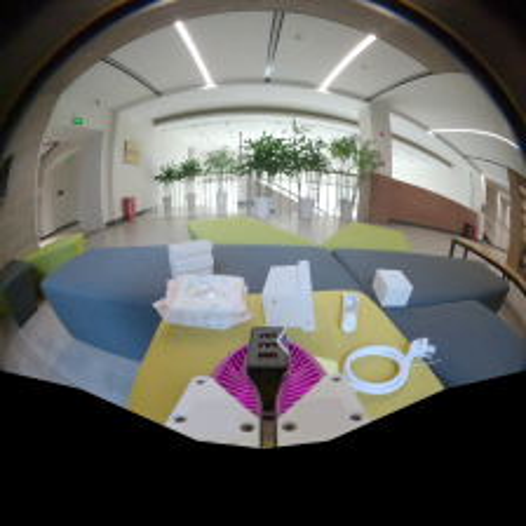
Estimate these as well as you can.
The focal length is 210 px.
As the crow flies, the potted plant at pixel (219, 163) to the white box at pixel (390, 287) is 5.731 m.
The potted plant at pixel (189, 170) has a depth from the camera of 5.225 m.
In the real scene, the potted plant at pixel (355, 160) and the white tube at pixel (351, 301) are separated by 4.488 m, point to point.
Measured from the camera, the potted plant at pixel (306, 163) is 3.598 m away.
